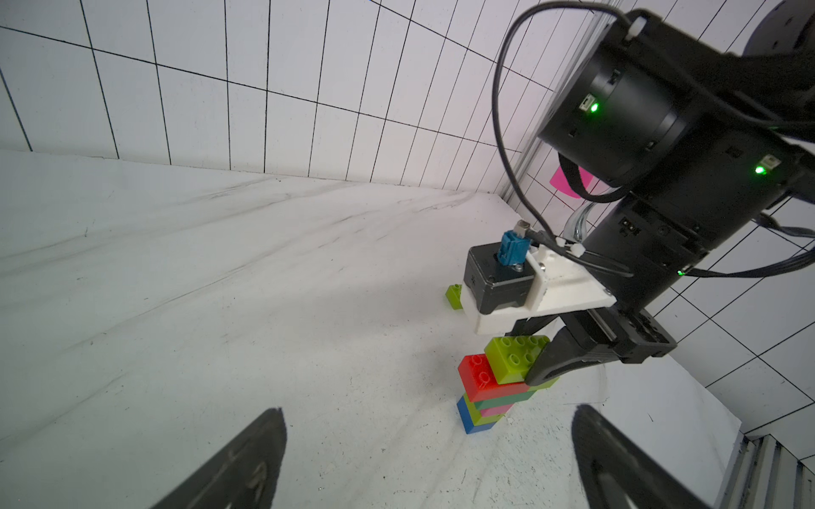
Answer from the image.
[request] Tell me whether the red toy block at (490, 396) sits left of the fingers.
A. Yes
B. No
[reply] B
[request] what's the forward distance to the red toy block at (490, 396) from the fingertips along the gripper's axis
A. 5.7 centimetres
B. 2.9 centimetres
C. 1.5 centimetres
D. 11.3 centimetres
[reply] D
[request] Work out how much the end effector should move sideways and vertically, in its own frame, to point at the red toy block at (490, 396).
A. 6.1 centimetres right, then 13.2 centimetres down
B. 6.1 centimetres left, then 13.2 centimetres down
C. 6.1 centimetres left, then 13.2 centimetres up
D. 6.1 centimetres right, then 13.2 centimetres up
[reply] A
